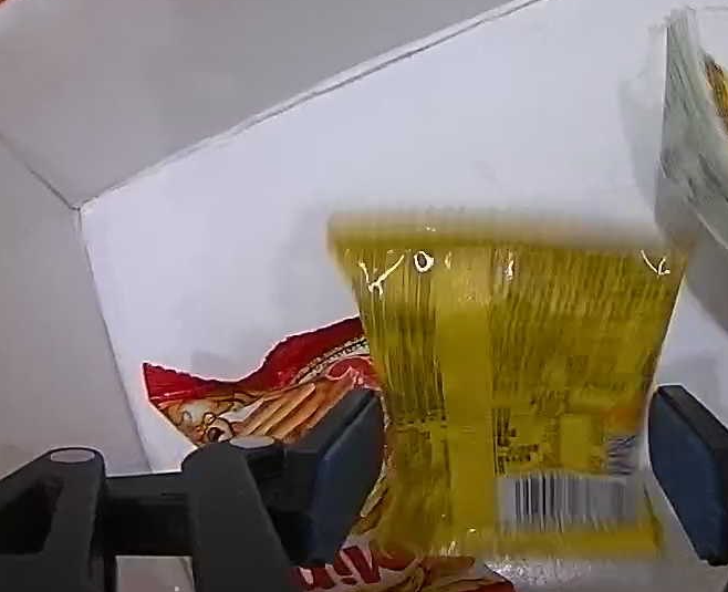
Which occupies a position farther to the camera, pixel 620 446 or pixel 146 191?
pixel 146 191

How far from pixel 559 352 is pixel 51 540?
0.322ft

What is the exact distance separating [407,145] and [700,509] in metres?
0.20

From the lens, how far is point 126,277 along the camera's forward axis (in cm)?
28.9

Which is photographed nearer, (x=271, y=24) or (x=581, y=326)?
(x=581, y=326)

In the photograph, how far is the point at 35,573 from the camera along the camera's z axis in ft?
0.24

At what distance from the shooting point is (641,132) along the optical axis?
268 mm

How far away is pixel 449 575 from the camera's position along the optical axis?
0.680ft

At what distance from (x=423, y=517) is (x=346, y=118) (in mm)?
174

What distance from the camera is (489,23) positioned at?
0.29 meters

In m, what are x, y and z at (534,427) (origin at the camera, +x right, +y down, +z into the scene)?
(0.031, 0.024, 0.148)

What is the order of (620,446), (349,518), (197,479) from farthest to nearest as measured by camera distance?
(620,446)
(349,518)
(197,479)

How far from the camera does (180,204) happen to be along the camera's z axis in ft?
0.96

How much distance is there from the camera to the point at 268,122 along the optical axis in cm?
29.7

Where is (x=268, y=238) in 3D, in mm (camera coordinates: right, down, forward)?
(-33, -19, 283)

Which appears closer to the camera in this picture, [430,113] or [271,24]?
[271,24]

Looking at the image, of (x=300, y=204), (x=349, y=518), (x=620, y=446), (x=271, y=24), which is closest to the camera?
(x=349, y=518)

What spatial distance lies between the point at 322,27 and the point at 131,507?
8.00 inches

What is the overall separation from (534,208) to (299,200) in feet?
0.27

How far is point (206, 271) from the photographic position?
0.28 metres

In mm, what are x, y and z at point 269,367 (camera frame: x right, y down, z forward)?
(-26, 19, 223)

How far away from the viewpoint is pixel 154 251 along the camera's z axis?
0.952ft

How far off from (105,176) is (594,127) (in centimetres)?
17.7
